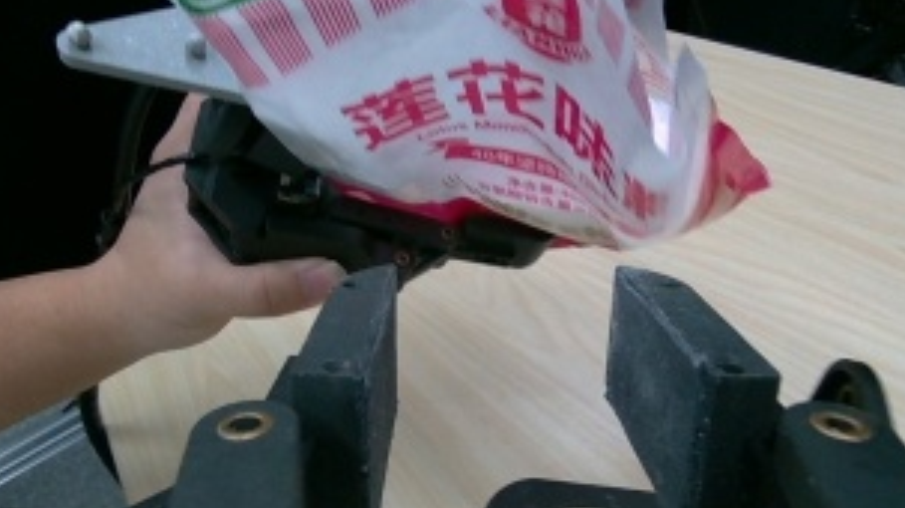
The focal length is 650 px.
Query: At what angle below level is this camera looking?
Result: 38 degrees
